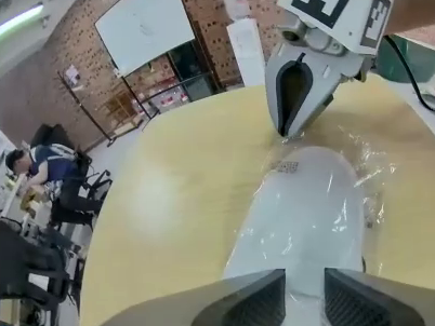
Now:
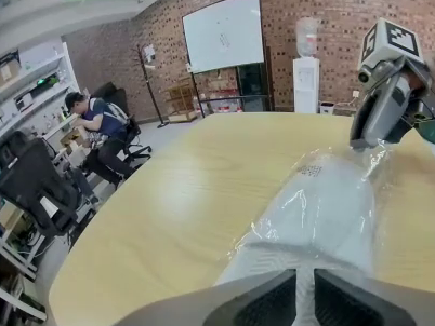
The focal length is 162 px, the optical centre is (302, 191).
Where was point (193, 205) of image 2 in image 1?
[174, 239]
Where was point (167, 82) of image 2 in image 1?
[100, 97]
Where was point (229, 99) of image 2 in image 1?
[170, 89]
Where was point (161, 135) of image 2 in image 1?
[114, 154]
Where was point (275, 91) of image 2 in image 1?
[216, 65]
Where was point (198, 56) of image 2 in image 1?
[123, 57]
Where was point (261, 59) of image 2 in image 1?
[191, 37]
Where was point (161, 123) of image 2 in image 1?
[109, 140]
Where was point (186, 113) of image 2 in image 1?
[131, 120]
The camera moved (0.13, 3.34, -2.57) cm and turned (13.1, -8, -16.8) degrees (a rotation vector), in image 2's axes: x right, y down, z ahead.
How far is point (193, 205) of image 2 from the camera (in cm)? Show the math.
In image 1: (174, 239)
Lens distortion: too large to triangulate
Depth ≈ 19.7 cm
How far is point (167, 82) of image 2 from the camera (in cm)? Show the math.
In image 1: (100, 97)
Lens distortion: too large to triangulate
Depth ≈ 225.3 cm
